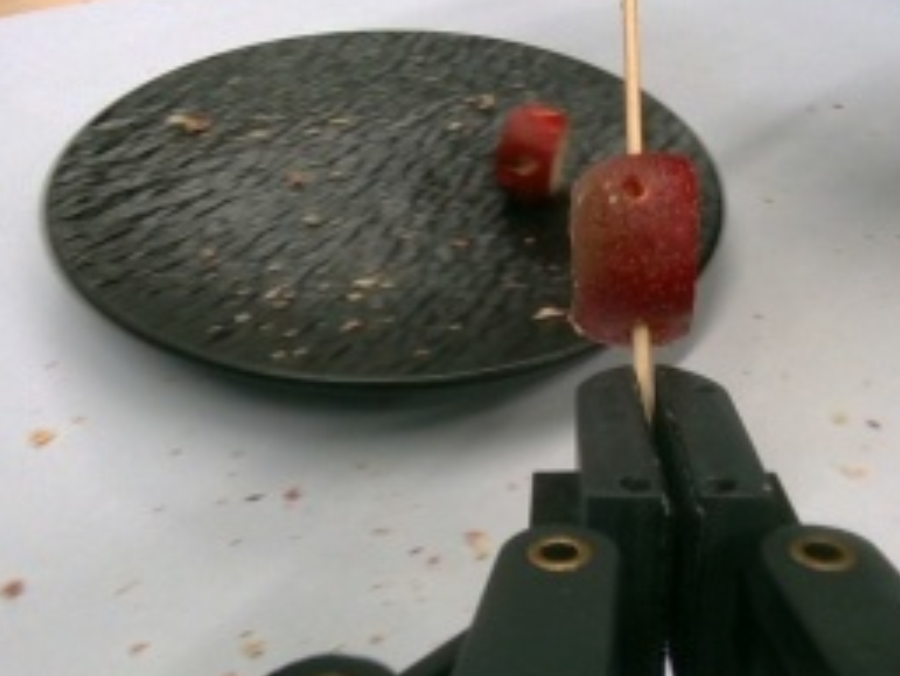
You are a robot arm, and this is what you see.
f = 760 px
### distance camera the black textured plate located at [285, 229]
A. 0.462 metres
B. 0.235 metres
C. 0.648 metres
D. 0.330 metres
B

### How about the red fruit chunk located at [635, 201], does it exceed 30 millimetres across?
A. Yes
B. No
B

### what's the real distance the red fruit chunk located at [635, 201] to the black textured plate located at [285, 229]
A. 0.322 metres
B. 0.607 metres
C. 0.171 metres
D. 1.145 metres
C

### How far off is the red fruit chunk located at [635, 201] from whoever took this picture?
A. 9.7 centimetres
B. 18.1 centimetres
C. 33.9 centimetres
A

